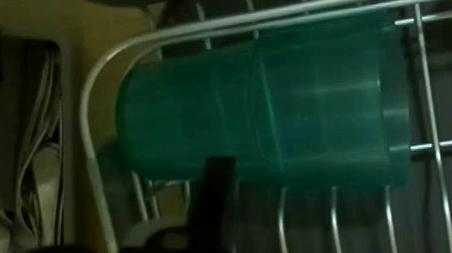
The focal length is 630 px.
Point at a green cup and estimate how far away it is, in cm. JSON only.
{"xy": [289, 99], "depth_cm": 29.6}
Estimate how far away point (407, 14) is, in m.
0.358
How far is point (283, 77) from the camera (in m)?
0.298
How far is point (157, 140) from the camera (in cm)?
32.1
